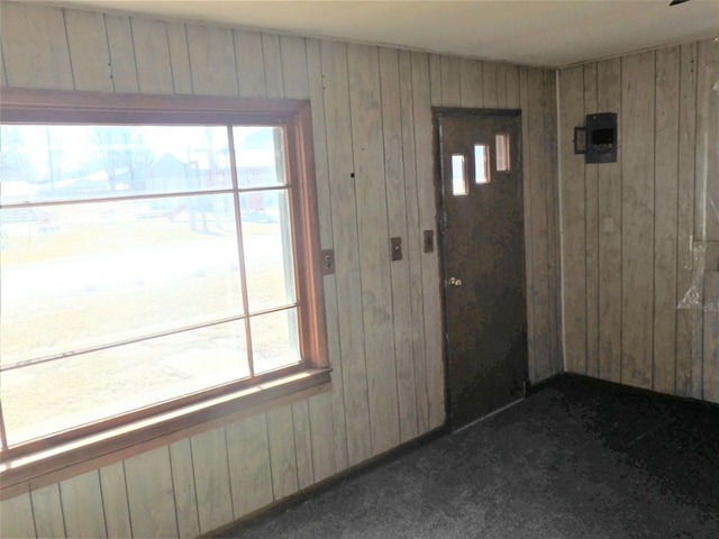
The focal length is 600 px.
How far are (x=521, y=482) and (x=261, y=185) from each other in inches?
76.8

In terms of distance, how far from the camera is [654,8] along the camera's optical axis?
2.64 meters

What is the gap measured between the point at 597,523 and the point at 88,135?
8.69 feet

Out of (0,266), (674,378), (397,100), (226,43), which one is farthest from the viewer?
(674,378)

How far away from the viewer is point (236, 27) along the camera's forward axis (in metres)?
2.52

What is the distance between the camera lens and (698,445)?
3281 mm

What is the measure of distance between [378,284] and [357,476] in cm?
101

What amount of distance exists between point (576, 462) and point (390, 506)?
41.9 inches

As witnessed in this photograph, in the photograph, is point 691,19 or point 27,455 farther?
point 691,19

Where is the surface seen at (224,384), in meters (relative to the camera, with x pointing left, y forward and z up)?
(0.60, 2.66, -0.51)

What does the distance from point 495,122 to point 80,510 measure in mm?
3009

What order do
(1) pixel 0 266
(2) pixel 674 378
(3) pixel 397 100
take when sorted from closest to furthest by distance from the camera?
(1) pixel 0 266
(3) pixel 397 100
(2) pixel 674 378

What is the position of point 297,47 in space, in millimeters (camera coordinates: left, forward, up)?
(288, 2750, 1024)

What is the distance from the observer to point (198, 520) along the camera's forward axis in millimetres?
2584

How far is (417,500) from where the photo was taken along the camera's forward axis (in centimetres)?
289

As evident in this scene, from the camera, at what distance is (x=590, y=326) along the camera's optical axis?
4.24m

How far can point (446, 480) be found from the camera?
10.1 ft

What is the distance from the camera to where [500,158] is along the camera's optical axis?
12.4 ft

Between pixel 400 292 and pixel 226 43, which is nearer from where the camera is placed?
pixel 226 43

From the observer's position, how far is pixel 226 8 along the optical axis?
223cm

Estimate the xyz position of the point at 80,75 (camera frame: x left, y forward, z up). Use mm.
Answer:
(1012, 2160, 703)

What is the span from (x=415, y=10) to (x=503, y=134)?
1.53 m
